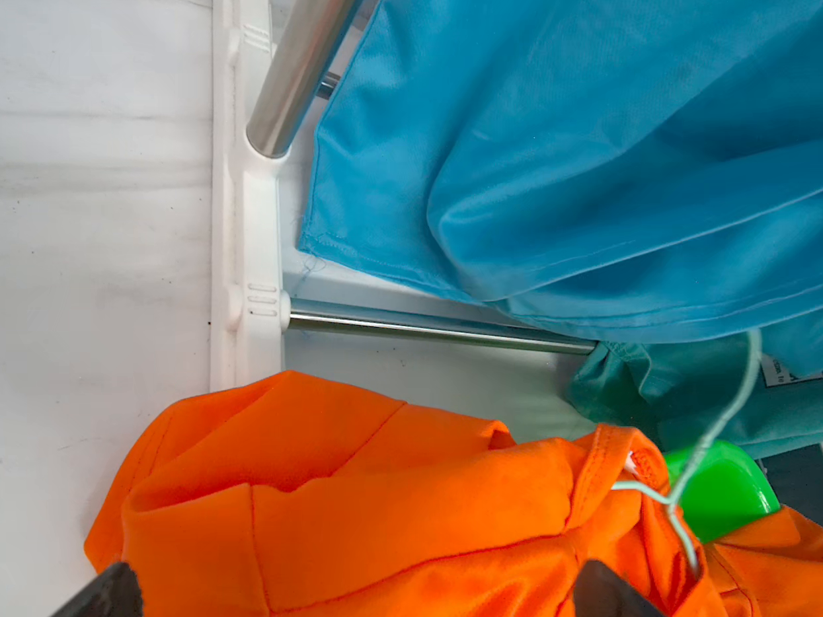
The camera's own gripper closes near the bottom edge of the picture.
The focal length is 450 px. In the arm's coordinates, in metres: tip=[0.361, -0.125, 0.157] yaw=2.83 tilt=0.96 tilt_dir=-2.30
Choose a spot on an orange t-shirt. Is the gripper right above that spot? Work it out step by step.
Orange t-shirt: at (359, 549)
Where the gripper would land: (306, 577)
Gap right in the image ≈ 0.016 m
Gap up in the image ≈ 0.007 m
Image right, in the arm's axes = (cos(yaw), sin(yaw)) = (cos(2.83), sin(2.83)) = (-0.952, 0.307)
Image up, in the arm's axes = (-sin(yaw), cos(yaw)) = (-0.307, -0.952)
Move = gap right · image right + gap up · image up = 0.016 · (-0.952, 0.307) + 0.007 · (-0.307, -0.952) = (-0.017, -0.002) m
New position = tip + move = (0.361, -0.125) + (-0.017, -0.002) = (0.344, -0.127) m
Distance to move = √((-0.017)² + (-0.002)²) = 0.017 m
Lined up (within 0.02 m)? 0.017 < 0.02, so yes
